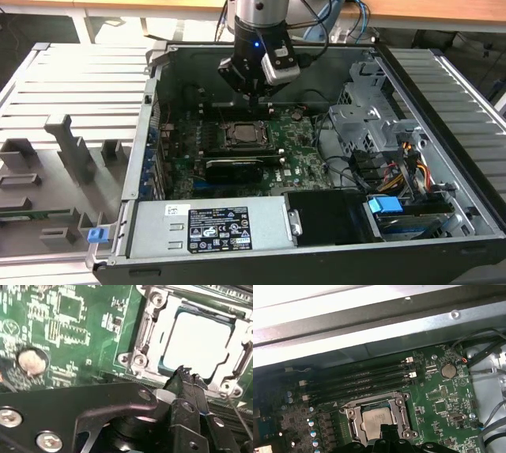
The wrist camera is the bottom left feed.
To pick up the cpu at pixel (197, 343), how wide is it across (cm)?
4.3
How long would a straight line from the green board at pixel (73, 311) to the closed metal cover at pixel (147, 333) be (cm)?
5.5
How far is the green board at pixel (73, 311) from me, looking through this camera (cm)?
20.0
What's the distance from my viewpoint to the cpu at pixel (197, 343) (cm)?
20.2
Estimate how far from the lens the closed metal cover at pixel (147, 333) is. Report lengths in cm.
20.2
